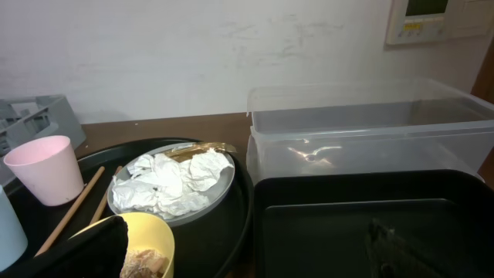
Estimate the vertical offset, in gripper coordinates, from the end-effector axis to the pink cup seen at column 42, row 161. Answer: 0.090 meters down
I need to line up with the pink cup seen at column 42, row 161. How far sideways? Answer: 0.264 meters left
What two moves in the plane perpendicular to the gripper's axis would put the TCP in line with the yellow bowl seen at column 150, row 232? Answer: 0.105 meters left; 0.137 meters down
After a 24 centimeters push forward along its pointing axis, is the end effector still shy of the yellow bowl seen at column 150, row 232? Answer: no
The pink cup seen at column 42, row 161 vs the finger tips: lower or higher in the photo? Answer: higher
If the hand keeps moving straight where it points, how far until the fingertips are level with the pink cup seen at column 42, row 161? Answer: 0.206 meters
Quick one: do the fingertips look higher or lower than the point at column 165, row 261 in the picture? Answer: higher
